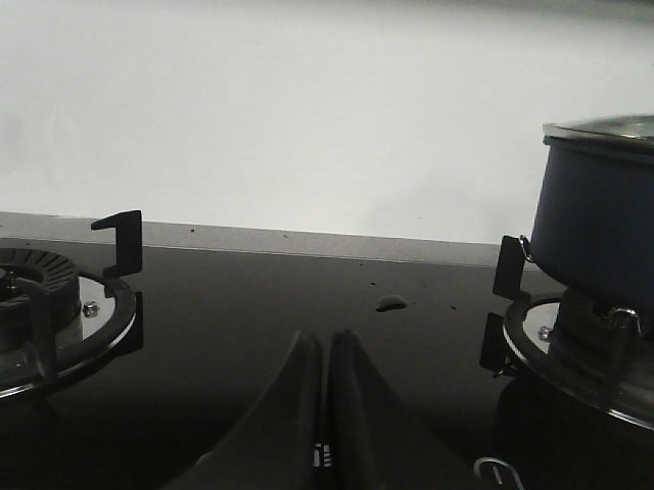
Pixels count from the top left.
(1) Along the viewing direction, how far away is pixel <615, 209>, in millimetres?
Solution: Close to 267 mm.
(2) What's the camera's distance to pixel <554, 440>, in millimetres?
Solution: It's 265 mm away.
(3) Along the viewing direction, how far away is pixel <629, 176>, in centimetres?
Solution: Maybe 25.9 cm.
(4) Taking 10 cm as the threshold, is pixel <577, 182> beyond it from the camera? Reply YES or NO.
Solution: YES
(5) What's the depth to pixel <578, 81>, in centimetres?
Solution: Looks like 55.2 cm.
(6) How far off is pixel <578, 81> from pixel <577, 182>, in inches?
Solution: Around 12.8 in, point to point.
